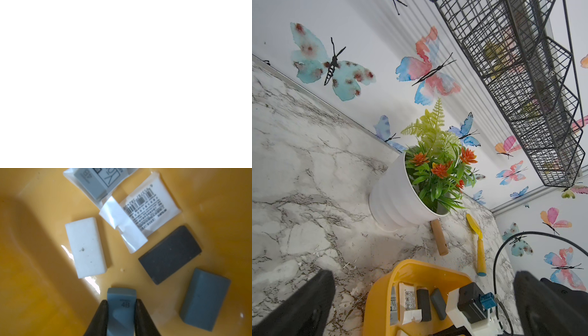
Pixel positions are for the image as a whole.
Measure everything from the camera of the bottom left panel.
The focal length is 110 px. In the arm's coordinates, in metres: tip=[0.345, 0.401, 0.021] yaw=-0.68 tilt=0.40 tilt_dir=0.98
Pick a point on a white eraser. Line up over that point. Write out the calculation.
White eraser: pixel (86, 247)
Where the gripper would land: (119, 306)
Offset right in the image ~ -0.027 m
Offset up in the image ~ 0.050 m
Image right, in the arm's axes = (cos(yaw), sin(yaw)) = (cos(-0.68), sin(-0.68)) = (0.778, -0.629)
Image up, in the arm's axes = (-sin(yaw), cos(yaw)) = (0.629, 0.778)
Move = offset right * image right + offset up * image up = -0.027 * (0.778, -0.629) + 0.050 * (0.629, 0.778) = (0.010, 0.056) m
Goal = tip + move = (0.345, 0.401) + (0.010, 0.056) = (0.355, 0.457) m
Distance to move = sqrt(0.010**2 + 0.056**2) = 0.057 m
Lined up before moving (within 0.02 m)? 0.057 >= 0.02, so no
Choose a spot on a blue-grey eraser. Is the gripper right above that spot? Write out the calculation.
Blue-grey eraser: pixel (121, 294)
Where the gripper would land: (119, 306)
Offset right in the image ~ 0.002 m
Offset up in the image ~ 0.015 m
Image right, in the arm's axes = (cos(yaw), sin(yaw)) = (cos(-0.68), sin(-0.68)) = (0.778, -0.629)
Image up, in the arm's axes = (-sin(yaw), cos(yaw)) = (0.629, 0.778)
Move = offset right * image right + offset up * image up = 0.002 * (0.778, -0.629) + 0.015 * (0.629, 0.778) = (0.011, 0.010) m
Goal = tip + move = (0.345, 0.401) + (0.011, 0.010) = (0.356, 0.411) m
Distance to move = sqrt(0.011**2 + 0.010**2) = 0.015 m
Lined up (within 0.02 m)? 0.015 < 0.02, so yes
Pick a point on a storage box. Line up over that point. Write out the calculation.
Storage box: pixel (14, 266)
Where the gripper would land: (119, 306)
Offset right in the image ~ -0.082 m
Offset up in the image ~ 0.036 m
Image right, in the arm's axes = (cos(yaw), sin(yaw)) = (cos(-0.68), sin(-0.68)) = (0.778, -0.629)
Image up, in the arm's axes = (-sin(yaw), cos(yaw)) = (0.629, 0.778)
Move = offset right * image right + offset up * image up = -0.082 * (0.778, -0.629) + 0.036 * (0.629, 0.778) = (-0.041, 0.080) m
Goal = tip + move = (0.345, 0.401) + (-0.041, 0.080) = (0.304, 0.481) m
Distance to move = sqrt((-0.041)**2 + 0.080**2) = 0.090 m
Lined up before moving (within 0.02 m)? 0.090 >= 0.02, so no
